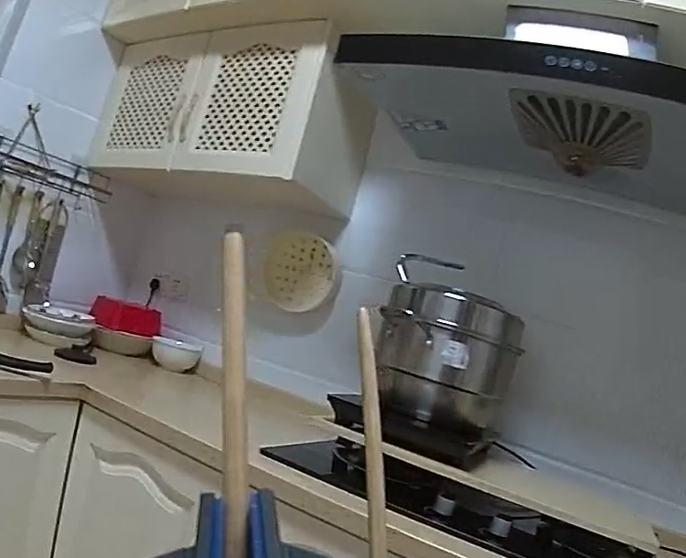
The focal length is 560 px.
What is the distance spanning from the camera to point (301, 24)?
1.329 m

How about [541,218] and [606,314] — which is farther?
[541,218]

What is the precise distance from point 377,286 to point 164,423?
700 mm

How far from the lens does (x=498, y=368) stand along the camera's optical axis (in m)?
1.020

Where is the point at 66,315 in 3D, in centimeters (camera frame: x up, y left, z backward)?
(-8.9, 79.0, -148.0)

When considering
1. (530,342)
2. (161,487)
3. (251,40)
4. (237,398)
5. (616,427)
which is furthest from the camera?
(251,40)

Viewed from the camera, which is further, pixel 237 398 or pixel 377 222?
pixel 377 222

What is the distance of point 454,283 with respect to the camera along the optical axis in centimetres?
109.7

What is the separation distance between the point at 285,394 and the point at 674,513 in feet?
3.450

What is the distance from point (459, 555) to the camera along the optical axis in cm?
69.6

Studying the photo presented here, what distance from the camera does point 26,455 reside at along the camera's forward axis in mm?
947

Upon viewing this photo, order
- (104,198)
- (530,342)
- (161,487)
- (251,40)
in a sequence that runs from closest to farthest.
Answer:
1. (161,487)
2. (530,342)
3. (251,40)
4. (104,198)

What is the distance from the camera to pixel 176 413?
106.0 centimetres

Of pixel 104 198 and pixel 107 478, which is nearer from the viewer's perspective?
pixel 107 478

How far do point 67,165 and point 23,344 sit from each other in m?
0.610

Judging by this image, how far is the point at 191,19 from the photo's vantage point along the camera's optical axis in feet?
4.668

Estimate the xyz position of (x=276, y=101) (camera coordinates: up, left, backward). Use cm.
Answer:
(43.4, 14.5, -131.7)

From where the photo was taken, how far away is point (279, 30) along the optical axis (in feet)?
4.456

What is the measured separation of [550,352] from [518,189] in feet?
1.323

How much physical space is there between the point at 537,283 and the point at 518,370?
210 millimetres

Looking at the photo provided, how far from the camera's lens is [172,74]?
1.512 metres

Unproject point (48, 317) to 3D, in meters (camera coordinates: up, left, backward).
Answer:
(-0.090, 0.802, -1.391)

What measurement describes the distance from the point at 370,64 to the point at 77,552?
1.162 m
